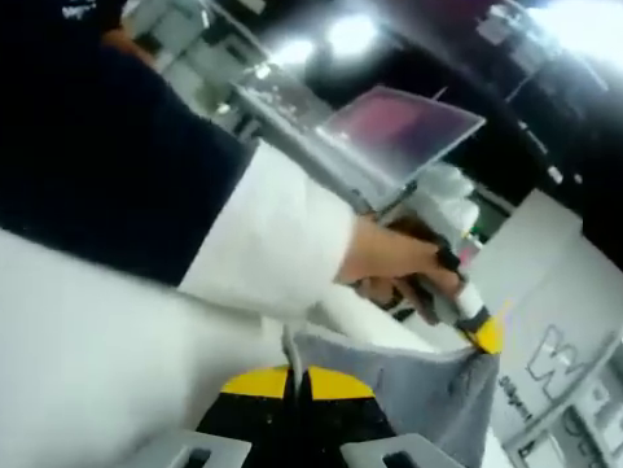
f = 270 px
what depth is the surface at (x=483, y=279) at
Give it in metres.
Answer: 2.266 m
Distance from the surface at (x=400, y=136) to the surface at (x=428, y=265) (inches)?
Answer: 11.7 in
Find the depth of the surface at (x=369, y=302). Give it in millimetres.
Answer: 575 mm
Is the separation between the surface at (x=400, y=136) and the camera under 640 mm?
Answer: yes
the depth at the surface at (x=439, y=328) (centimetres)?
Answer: 233.6 cm
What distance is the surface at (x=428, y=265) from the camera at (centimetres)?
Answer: 21.8 cm
